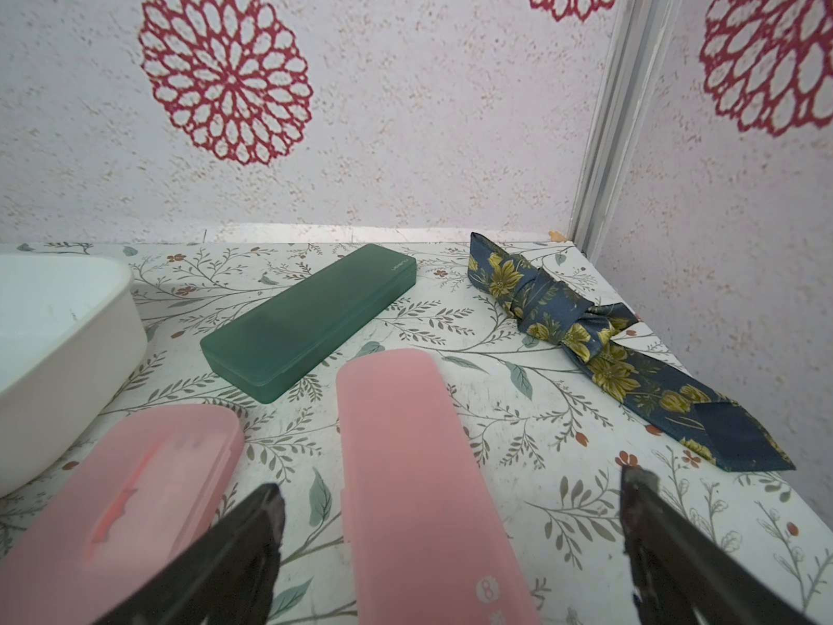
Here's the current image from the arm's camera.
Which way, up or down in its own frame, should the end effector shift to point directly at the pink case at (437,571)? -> down
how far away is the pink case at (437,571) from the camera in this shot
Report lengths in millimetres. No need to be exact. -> 167
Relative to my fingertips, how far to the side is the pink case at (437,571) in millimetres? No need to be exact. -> 8 left
